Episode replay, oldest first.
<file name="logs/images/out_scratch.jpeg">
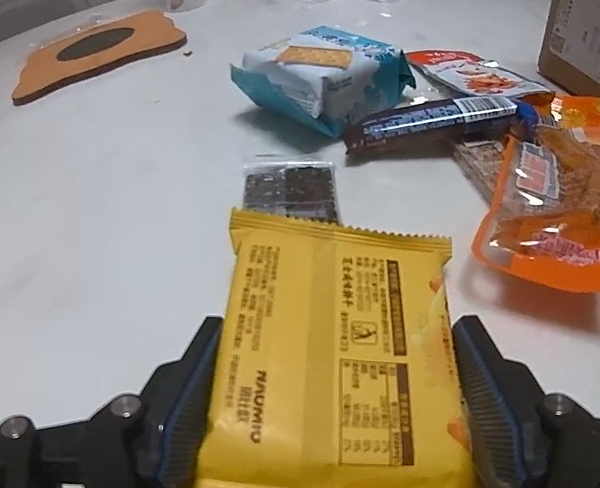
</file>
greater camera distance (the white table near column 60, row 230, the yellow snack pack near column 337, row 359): the white table
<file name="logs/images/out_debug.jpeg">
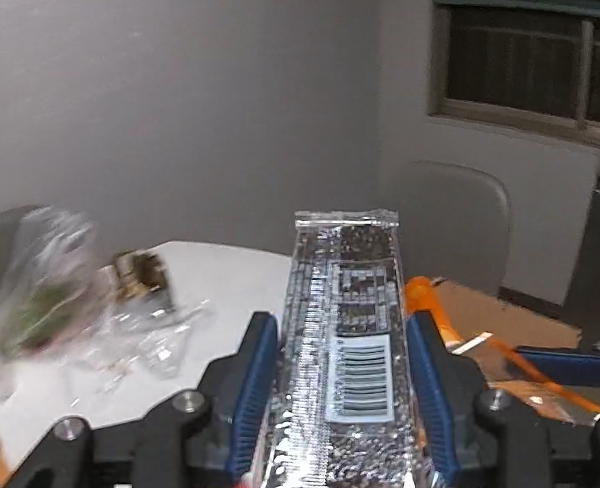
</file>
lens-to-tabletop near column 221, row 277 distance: 702 mm
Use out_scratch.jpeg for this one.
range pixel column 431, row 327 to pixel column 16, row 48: 637 mm
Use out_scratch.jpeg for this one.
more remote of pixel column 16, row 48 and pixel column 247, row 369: pixel column 16, row 48
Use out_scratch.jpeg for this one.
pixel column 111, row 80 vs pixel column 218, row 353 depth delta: 199 mm
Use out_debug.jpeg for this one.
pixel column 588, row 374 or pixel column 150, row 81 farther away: pixel column 150, row 81
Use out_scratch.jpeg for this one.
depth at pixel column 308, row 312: 115 mm
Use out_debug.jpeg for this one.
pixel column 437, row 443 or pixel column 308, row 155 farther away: pixel column 308, row 155
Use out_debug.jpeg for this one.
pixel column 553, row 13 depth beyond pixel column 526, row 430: 1266 mm
